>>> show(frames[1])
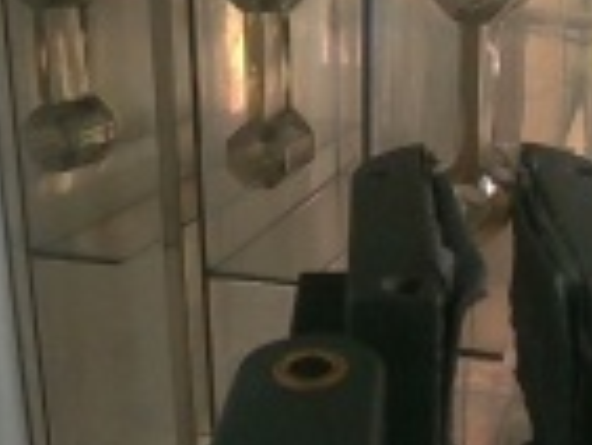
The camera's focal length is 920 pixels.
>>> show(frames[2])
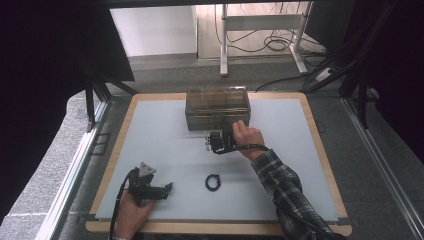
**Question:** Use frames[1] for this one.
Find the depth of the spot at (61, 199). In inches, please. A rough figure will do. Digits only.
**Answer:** 6

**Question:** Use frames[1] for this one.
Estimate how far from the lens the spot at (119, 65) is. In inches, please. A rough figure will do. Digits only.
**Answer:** 6

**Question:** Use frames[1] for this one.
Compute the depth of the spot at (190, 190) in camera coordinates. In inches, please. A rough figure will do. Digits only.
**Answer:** 5

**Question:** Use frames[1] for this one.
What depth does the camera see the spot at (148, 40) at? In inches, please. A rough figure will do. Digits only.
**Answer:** 5

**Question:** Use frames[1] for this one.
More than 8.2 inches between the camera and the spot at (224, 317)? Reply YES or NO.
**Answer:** NO.

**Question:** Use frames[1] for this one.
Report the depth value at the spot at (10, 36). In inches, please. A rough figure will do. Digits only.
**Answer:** 6

